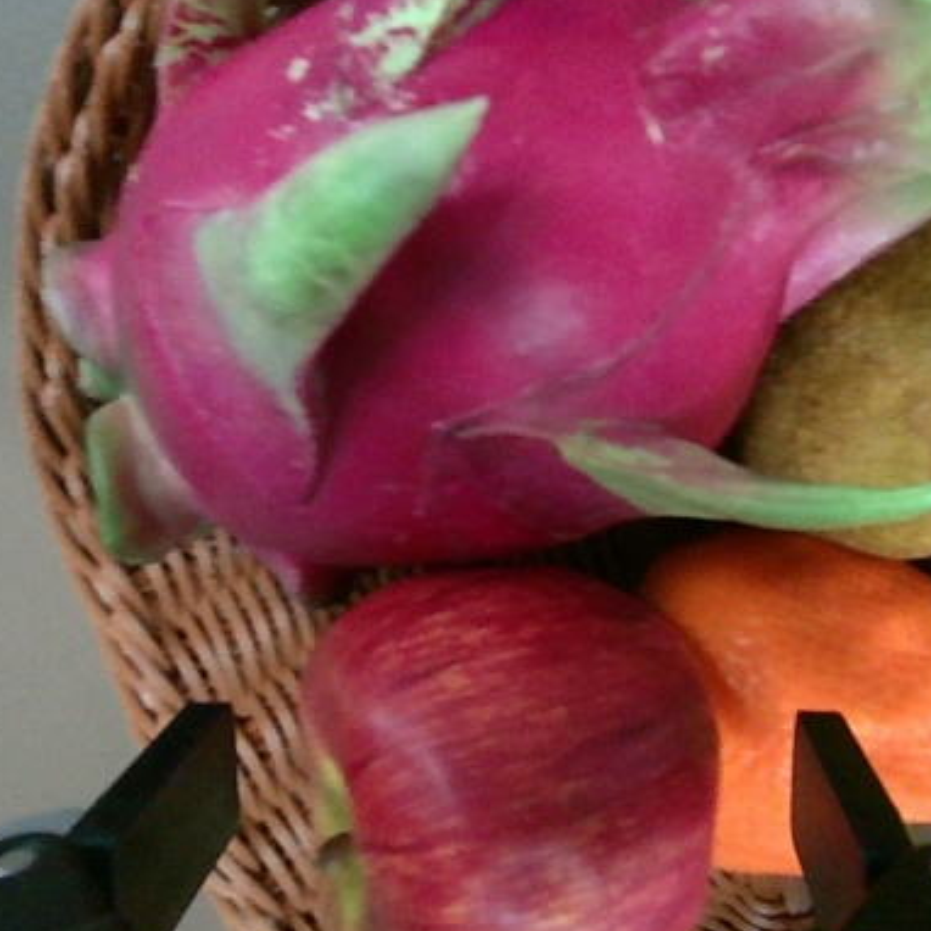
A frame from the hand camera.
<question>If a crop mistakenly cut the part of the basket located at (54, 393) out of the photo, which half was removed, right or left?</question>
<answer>left</answer>
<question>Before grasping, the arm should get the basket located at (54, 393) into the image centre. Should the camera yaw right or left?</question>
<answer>left</answer>
